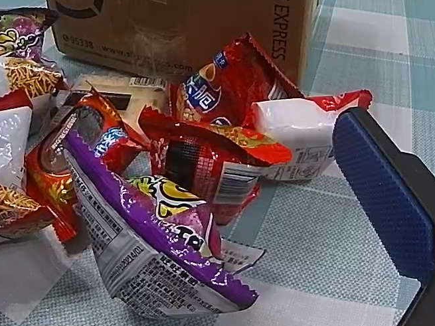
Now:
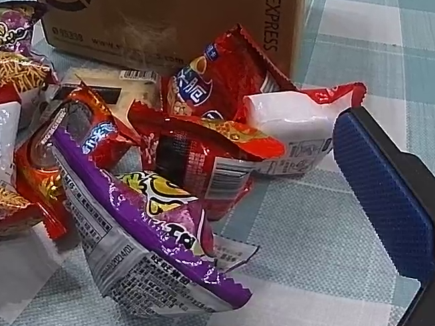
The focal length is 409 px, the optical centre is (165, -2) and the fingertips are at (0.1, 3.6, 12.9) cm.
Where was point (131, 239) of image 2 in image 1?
[141, 241]
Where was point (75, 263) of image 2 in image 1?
[83, 265]
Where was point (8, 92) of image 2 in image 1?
[20, 97]
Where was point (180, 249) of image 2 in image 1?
[189, 251]
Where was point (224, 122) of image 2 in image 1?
[232, 128]
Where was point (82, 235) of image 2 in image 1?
[92, 237]
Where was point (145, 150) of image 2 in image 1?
[154, 155]
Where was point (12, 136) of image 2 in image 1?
[23, 140]
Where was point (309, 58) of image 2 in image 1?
[317, 66]
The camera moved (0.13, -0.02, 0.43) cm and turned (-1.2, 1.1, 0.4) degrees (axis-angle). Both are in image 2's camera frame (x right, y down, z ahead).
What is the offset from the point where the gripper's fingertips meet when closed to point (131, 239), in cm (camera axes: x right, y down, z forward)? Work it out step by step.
In image 1: (141, 241)
Lens distortion: too large to triangulate
Depth by eye ≈ 11.5 cm
Right of the camera ≈ -1.1 cm
Down from the camera ≈ 7.8 cm
From the fingertips = (right, down, depth) − fingertips = (-1.1, 7.8, 11.5) − (0.1, 3.6, 12.9) = (-1.2, 4.2, -1.4) cm
Would closing now pinch that exact spot? no
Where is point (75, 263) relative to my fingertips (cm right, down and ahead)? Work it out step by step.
In image 1: (83, 265)
Lens distortion: too large to triangulate
Depth by eye ≈ 16.1 cm
Right of the camera ≈ -4.3 cm
Down from the camera ≈ 12.6 cm
From the fingertips = (right, down, depth) − fingertips = (-4.3, 12.6, 16.1) − (0.1, 3.6, 12.9) = (-4.4, 9.0, 3.2) cm
Would closing now pinch that exact spot? no
